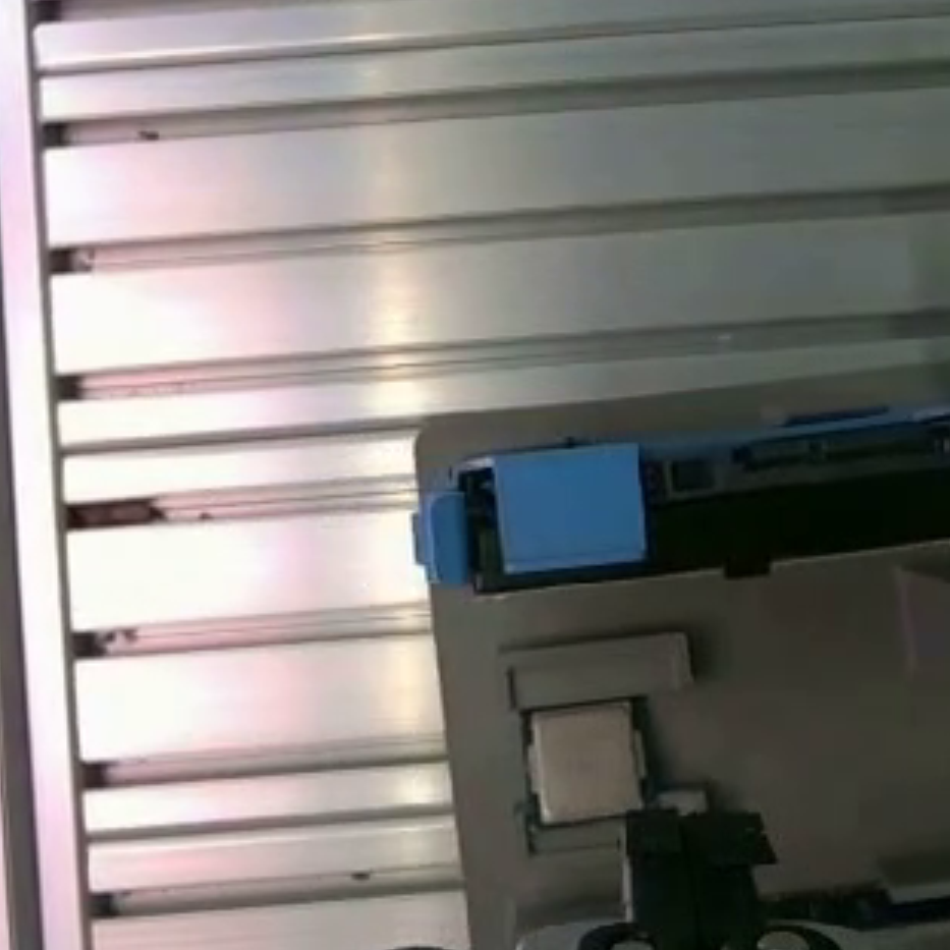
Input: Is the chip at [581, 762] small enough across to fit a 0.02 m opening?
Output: Nope.
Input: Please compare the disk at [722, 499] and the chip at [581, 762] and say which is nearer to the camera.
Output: Closer: the disk
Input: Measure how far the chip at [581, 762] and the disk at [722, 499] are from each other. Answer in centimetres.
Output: approx 16.3 cm
